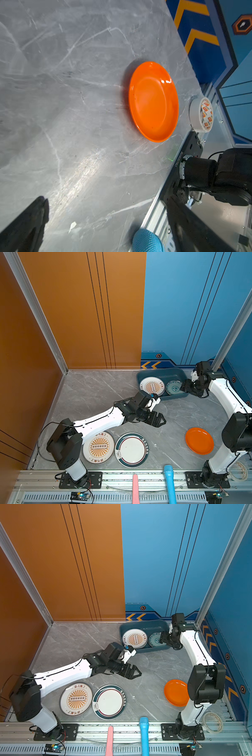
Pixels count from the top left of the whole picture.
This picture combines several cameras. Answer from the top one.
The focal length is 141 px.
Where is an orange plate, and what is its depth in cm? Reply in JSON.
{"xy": [153, 101], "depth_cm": 30.0}
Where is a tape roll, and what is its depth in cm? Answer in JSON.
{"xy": [202, 114], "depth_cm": 38.7}
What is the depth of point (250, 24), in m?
0.351
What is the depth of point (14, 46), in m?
0.170
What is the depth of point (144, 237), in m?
0.234
